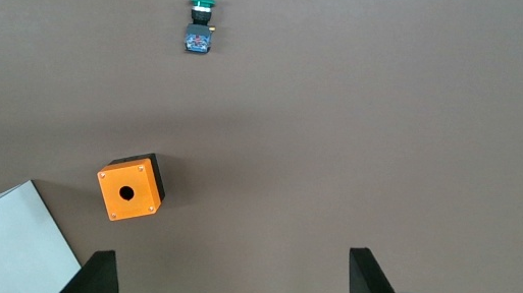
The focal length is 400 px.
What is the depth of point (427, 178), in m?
0.641
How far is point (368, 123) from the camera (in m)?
0.624
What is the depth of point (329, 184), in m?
0.643
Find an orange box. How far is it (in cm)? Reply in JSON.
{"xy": [131, 181], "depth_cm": 57.7}
